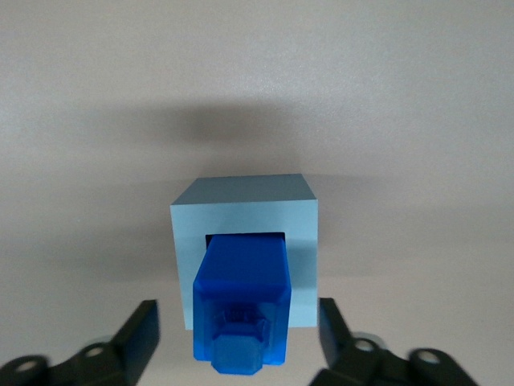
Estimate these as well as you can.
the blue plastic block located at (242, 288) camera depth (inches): 5.7
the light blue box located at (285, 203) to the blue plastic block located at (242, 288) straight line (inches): 2.5
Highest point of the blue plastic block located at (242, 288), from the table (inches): 6.1
